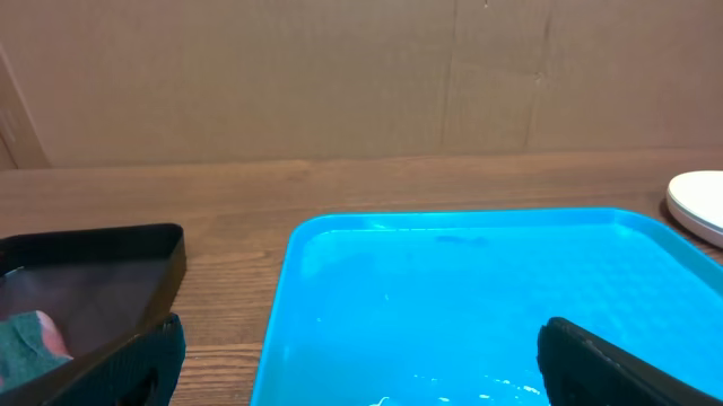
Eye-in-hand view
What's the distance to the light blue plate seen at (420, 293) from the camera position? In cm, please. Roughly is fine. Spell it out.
thirty-three centimetres

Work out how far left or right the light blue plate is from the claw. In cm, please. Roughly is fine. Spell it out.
five centimetres right

